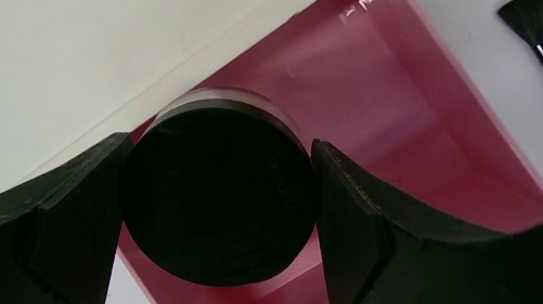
you're the gripper. is the pink drawer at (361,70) less than 0.06 meters from your fingertips?
(a) Yes
(b) No
-> (b)
